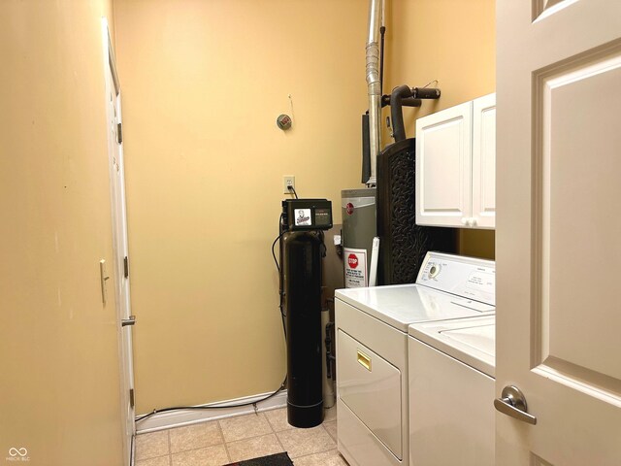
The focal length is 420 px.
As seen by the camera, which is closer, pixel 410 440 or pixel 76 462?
pixel 76 462

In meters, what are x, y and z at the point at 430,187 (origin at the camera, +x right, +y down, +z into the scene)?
(0.62, -0.23, 2.19)

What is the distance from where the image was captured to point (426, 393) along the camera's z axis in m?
1.50

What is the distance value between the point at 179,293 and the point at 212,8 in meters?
1.78

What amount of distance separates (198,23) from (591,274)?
2.59 meters

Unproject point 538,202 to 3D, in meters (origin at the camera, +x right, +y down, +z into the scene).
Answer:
(0.45, -0.06, 0.84)

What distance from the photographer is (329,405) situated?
281cm

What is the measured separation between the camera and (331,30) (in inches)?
115

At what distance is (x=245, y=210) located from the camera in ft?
9.09

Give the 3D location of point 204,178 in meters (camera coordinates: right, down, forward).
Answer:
(-0.67, -0.35, 2.68)

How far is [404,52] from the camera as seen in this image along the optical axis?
2.85 metres

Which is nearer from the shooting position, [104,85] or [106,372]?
[106,372]

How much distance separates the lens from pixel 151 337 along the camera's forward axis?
8.53ft

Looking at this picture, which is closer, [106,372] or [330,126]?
[106,372]

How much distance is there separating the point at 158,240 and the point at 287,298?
86cm

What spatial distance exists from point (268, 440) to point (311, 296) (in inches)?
34.1

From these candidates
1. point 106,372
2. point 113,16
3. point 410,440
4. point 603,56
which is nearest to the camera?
point 603,56

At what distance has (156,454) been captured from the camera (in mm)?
2344

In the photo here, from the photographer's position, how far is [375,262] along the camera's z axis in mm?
2414

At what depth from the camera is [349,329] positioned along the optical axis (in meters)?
2.08

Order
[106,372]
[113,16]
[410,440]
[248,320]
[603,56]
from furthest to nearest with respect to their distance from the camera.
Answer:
1. [248,320]
2. [113,16]
3. [410,440]
4. [106,372]
5. [603,56]

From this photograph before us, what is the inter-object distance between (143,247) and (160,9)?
142 cm

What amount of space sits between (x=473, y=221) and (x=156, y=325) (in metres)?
1.92
